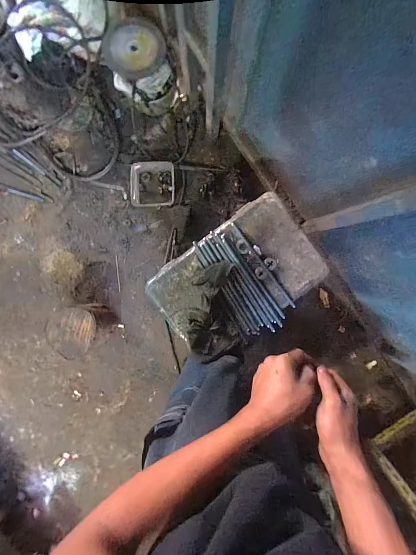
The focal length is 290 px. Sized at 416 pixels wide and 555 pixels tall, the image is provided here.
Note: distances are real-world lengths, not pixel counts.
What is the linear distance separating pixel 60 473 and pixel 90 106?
1616 mm

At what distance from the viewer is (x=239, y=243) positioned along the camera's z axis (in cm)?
86.4

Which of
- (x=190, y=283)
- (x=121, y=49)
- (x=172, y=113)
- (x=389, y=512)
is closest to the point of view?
(x=389, y=512)

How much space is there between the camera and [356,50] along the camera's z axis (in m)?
0.496

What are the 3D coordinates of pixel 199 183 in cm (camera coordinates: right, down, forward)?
(-3.5, -40.0, 121.8)

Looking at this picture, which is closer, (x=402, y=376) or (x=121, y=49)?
(x=121, y=49)

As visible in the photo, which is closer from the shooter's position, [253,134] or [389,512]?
[389,512]

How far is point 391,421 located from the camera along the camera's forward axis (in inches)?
48.93

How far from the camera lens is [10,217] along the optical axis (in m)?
1.217

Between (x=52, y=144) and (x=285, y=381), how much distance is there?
1259mm

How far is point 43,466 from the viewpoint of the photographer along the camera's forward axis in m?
1.359

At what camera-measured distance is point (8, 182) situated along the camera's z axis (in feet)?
3.906

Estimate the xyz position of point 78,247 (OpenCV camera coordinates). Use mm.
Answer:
(-555, -130, 1237)

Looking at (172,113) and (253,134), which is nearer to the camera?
(253,134)

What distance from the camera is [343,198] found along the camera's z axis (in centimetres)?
79.8

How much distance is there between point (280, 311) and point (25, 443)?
4.415 feet

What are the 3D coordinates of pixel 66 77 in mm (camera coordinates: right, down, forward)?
(-521, -737, 1058)

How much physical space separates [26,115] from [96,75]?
34.2cm

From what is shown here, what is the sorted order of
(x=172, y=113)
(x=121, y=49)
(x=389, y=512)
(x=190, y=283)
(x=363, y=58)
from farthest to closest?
(x=172, y=113), (x=121, y=49), (x=190, y=283), (x=363, y=58), (x=389, y=512)

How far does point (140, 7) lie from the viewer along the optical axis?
3.737 ft

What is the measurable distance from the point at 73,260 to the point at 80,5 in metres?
0.897

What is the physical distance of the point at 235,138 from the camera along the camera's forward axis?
1.101 meters

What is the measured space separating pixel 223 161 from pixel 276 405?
3.524 ft
